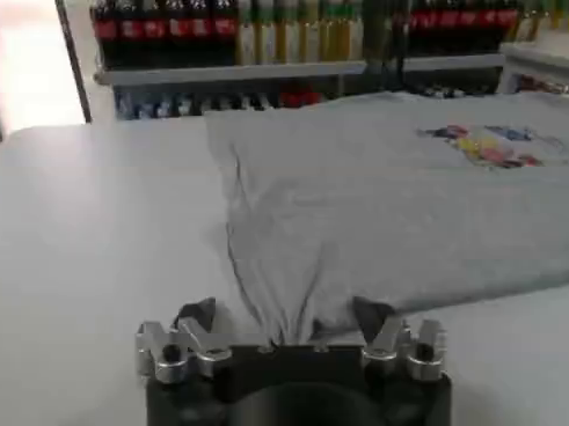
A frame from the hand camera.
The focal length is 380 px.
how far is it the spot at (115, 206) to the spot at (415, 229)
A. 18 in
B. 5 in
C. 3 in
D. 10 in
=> D
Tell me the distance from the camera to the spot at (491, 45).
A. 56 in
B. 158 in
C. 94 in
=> A
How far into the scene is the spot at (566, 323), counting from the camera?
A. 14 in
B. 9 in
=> B
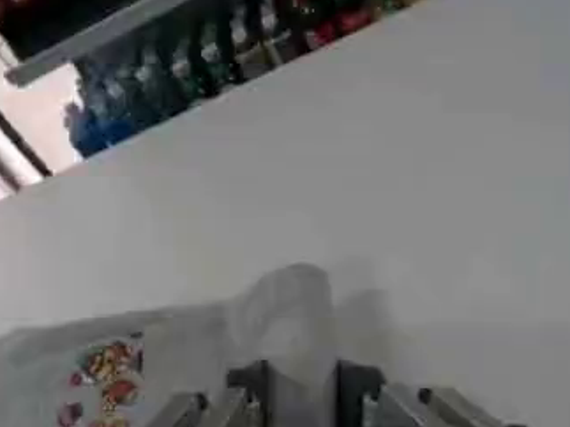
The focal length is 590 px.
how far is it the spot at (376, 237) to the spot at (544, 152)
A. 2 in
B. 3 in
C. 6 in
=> B
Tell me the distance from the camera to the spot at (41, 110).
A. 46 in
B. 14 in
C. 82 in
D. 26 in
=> C
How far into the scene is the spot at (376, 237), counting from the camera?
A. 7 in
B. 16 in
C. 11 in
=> C
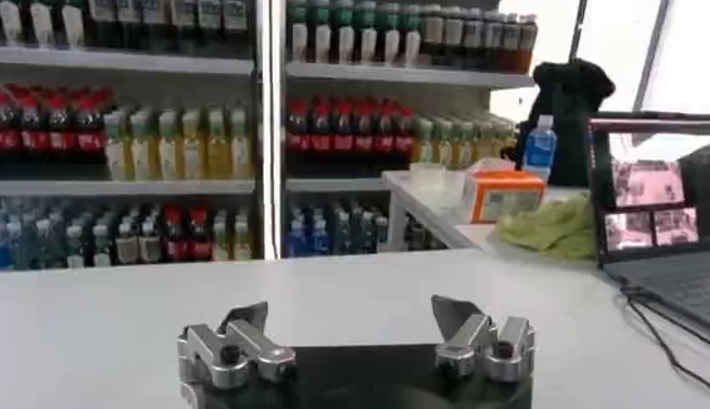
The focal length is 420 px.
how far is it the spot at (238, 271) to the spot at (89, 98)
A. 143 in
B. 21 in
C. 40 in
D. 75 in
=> C
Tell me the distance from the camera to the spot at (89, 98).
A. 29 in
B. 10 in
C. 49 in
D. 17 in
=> C
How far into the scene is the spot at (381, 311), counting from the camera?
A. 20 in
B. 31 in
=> A
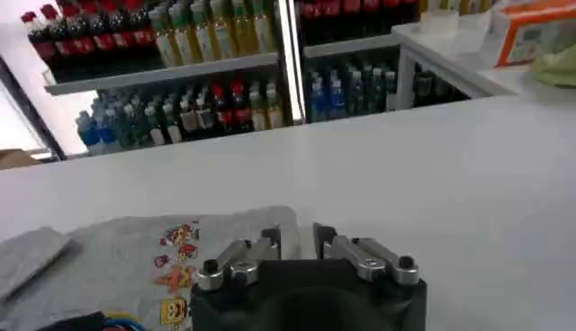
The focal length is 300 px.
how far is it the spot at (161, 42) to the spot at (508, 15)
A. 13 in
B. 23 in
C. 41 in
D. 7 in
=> C
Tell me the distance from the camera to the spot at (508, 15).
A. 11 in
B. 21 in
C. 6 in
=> B
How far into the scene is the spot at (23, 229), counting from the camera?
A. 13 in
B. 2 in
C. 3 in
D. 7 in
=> A
